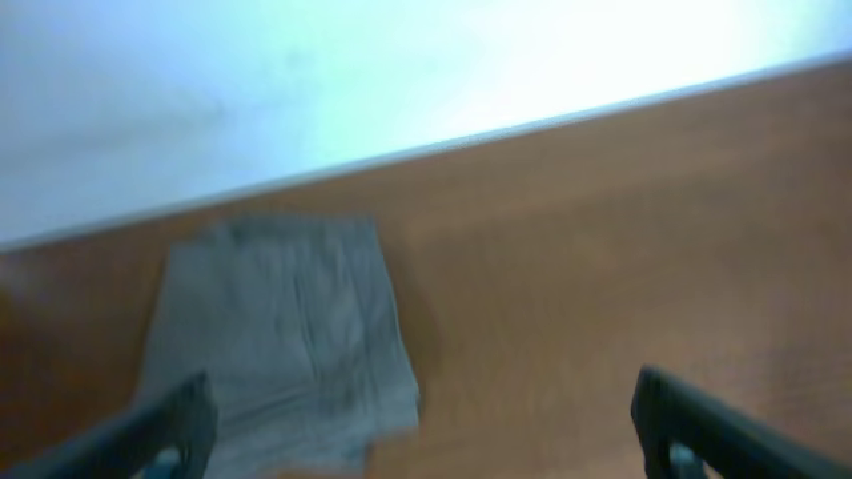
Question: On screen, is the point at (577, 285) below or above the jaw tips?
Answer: above

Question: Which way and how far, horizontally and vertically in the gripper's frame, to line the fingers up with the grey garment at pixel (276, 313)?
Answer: 6.3 in to the left, 7.8 in down

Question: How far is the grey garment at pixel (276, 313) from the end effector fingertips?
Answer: approx 15.6 in

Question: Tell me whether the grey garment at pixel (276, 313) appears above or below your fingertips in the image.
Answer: above

